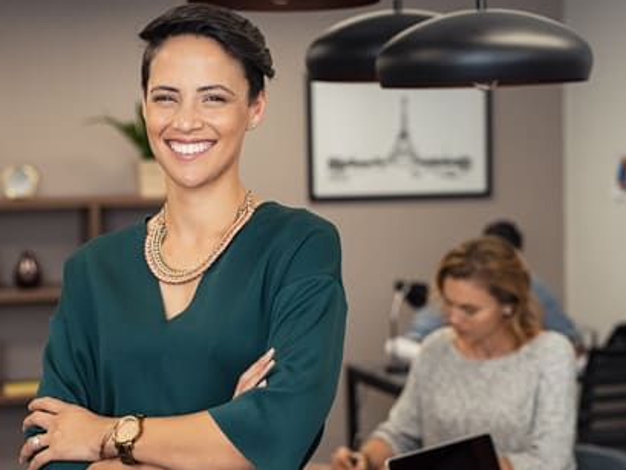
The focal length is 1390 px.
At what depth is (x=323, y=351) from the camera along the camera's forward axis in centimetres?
191

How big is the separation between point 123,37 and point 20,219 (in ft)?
3.65

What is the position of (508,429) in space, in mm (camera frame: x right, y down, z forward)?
(559, 556, 3991)

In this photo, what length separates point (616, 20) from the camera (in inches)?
285

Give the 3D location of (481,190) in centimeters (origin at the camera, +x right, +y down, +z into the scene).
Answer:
(95, -25, 787)

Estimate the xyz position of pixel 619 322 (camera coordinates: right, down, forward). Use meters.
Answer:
(1.61, 0.46, 7.35)

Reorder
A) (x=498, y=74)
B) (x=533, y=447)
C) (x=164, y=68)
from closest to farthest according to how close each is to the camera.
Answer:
(x=164, y=68) → (x=498, y=74) → (x=533, y=447)

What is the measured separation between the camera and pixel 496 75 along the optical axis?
2.79m

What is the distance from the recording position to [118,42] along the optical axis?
24.2 ft

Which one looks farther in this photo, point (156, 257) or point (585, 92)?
point (585, 92)

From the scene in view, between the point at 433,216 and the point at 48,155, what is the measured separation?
2.17 metres

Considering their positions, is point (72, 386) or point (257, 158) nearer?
point (72, 386)

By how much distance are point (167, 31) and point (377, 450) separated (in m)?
2.30

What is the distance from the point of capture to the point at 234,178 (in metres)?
2.01

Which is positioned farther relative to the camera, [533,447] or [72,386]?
[533,447]

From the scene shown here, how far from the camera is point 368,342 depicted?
25.4ft

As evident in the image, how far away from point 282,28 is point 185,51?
18.7ft

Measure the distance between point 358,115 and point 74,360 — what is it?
18.8 ft

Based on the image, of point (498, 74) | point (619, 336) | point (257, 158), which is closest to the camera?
point (498, 74)

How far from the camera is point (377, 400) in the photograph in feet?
25.7

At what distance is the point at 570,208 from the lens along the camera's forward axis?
7975mm

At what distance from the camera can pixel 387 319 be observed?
7.77 m

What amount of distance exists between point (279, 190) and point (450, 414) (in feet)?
12.0
